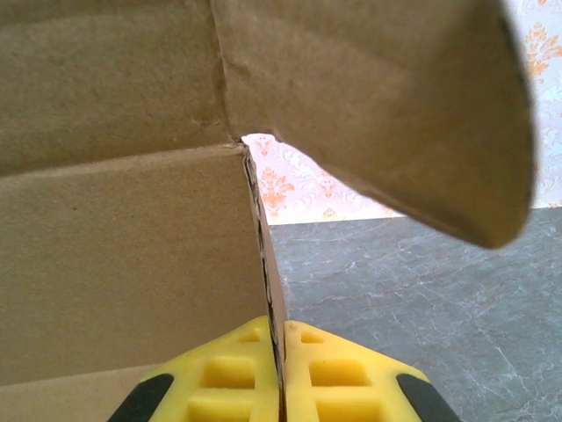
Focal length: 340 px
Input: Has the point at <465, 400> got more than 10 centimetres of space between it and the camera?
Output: yep
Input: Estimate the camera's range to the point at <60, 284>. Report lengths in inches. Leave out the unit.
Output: 3.9
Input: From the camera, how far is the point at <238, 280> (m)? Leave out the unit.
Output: 0.099
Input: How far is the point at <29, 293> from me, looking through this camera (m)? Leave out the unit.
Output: 0.101
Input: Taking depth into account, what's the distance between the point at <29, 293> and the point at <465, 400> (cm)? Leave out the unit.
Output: 23.1
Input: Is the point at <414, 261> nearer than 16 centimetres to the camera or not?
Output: nope
